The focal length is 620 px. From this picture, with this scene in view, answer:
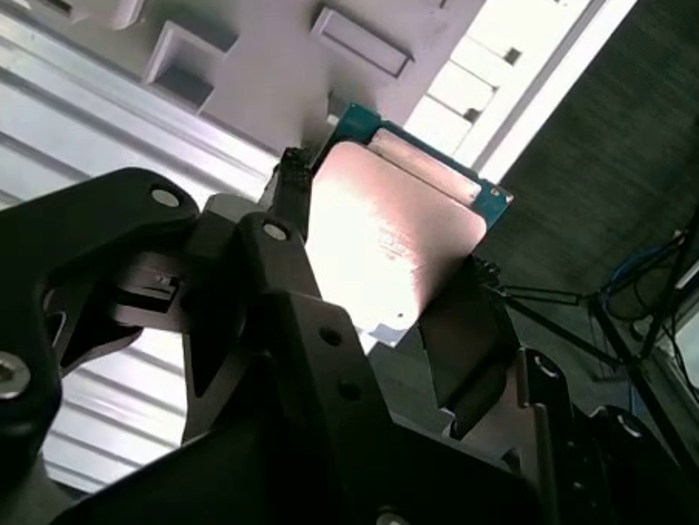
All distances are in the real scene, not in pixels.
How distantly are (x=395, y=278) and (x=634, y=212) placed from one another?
1.322 metres

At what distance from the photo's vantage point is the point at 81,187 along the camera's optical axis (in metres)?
0.095

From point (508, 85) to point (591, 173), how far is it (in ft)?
3.288

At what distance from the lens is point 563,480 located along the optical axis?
84 millimetres

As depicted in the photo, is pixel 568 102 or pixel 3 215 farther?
pixel 568 102

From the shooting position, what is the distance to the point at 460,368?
0.133m

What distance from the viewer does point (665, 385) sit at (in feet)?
3.700

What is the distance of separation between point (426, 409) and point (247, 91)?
1.392 meters

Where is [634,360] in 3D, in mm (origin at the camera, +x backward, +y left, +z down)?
(-1088, -507, 174)

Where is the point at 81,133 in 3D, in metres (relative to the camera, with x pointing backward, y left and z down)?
(-0.379, 0.168, -0.080)

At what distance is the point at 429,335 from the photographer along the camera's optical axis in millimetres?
150

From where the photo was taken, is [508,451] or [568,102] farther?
[568,102]

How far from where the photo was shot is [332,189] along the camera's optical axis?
0.453ft

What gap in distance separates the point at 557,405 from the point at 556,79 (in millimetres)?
302

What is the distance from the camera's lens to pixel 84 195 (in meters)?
0.094

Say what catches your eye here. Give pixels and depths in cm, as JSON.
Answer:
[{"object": "cpu", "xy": [394, 227], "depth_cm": 14.3}]

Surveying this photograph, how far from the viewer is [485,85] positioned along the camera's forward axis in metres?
0.365
